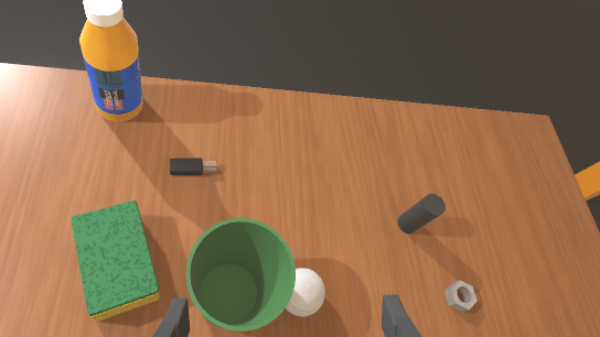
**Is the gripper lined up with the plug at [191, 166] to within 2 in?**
no

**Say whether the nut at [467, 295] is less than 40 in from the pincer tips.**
yes

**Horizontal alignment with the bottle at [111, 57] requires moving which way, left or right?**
left

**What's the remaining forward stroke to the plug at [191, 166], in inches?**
11.6 in

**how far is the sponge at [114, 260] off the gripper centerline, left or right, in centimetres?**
left by 14.2 cm

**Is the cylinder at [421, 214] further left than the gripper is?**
no

